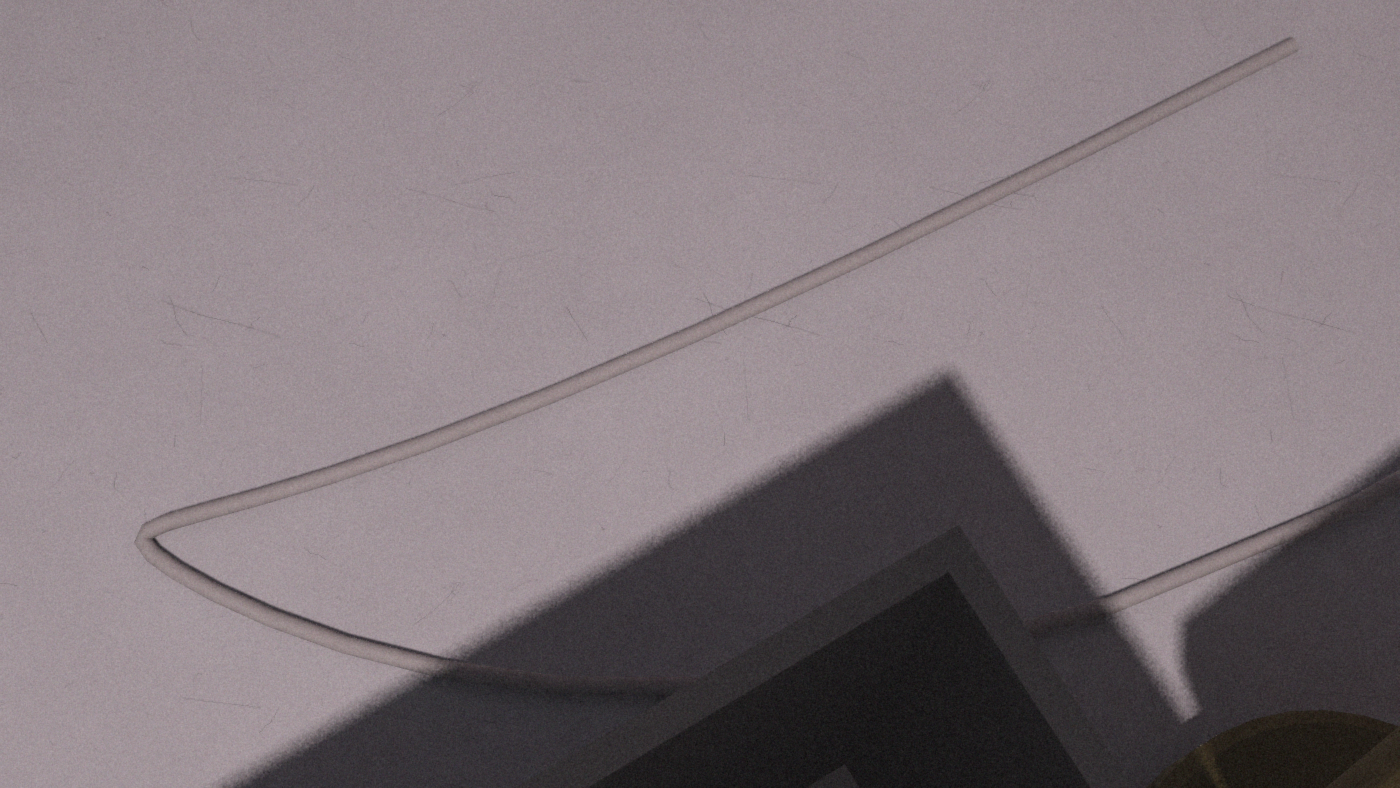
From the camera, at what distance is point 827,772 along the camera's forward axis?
513 millimetres

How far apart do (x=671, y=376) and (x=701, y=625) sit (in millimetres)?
76

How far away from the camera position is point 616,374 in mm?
557

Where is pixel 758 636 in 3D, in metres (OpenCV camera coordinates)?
(0.017, 0.069, 0.535)

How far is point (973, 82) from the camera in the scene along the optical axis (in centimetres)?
59.4

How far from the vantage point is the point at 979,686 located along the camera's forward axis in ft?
1.104

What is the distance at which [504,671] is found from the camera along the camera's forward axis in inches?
20.71

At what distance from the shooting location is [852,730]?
453 millimetres

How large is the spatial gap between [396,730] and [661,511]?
0.097 metres

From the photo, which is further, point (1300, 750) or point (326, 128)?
point (326, 128)

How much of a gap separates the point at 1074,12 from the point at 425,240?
8.59 inches

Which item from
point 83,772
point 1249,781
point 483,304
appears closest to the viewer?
point 1249,781

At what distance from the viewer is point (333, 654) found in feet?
1.746

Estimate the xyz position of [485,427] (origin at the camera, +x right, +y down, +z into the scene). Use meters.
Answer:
(-0.063, 0.010, 0.551)

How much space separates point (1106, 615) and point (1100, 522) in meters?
0.028

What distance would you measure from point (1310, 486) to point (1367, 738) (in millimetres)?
86

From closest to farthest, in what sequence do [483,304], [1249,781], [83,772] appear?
[1249,781] < [83,772] < [483,304]

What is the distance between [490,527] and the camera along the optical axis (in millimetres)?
545

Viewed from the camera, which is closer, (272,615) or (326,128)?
(272,615)

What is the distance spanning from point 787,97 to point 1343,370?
0.188m

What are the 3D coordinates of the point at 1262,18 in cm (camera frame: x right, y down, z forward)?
(17.9, -12.0, 60.3)

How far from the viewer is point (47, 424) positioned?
554 mm
